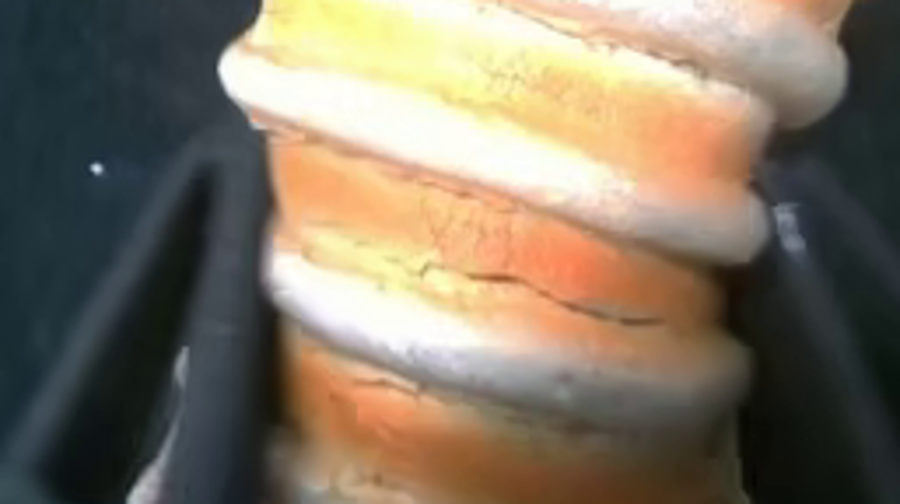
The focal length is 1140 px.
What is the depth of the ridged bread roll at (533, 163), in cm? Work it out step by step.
True span: about 5.5 cm
Opposite edges: (225, 87), (772, 223)
Span in pixels = sqrt((772 - 225)^2 + (223 - 87)^2) = 564 px
Distance from the camera = focal length * true span / span in pixels = 1140 * 5.5 / 564 = 11.1 cm
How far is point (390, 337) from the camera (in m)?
0.103
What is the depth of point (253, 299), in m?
0.107
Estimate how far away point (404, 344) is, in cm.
10.2
